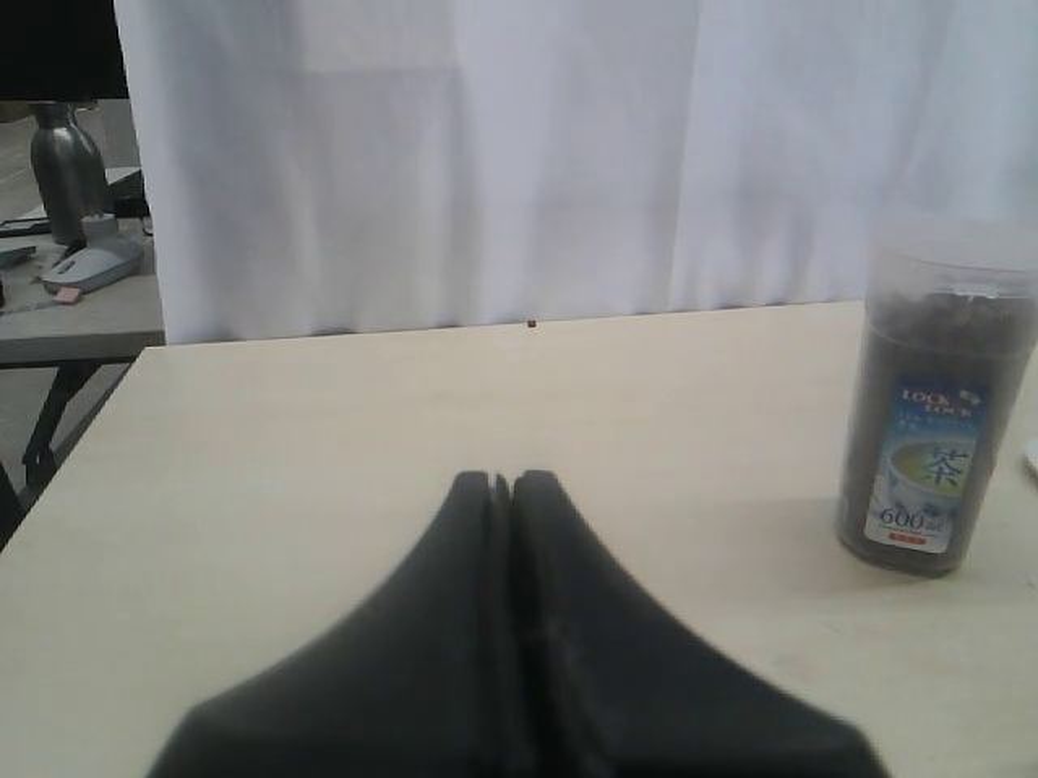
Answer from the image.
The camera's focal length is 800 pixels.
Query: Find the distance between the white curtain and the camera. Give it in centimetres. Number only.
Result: 61.3
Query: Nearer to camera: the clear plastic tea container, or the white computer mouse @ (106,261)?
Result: clear plastic tea container
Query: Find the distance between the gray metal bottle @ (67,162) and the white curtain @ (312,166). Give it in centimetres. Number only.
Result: 49.0
